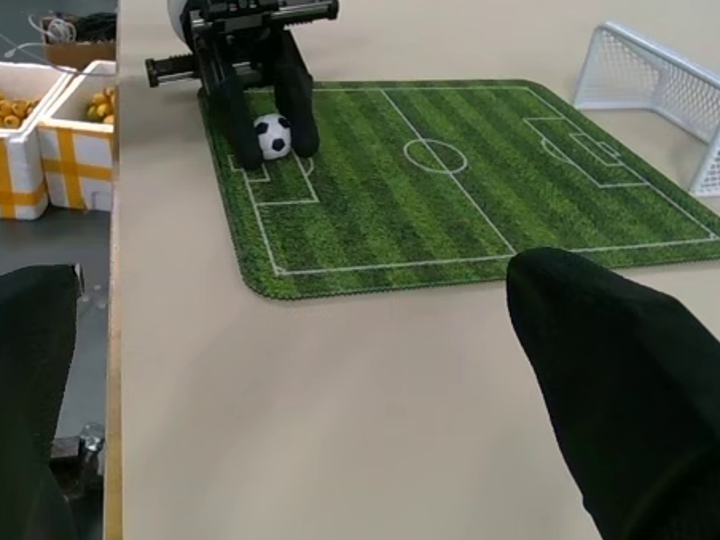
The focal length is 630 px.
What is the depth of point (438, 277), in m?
0.249
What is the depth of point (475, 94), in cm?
40.4
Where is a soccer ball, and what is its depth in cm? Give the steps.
Position in the image: (273, 128)
Edge pixels: (269, 116), (280, 157)
Size in pixels = sqrt((280 - 269)^2 + (157 - 116)^2) = 42 px
Real size: about 2.1 cm
Distance from the camera = focal length * real size / size in pixels = 630 * 2.1 / 42 = 31.5 cm
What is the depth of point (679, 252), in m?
0.275
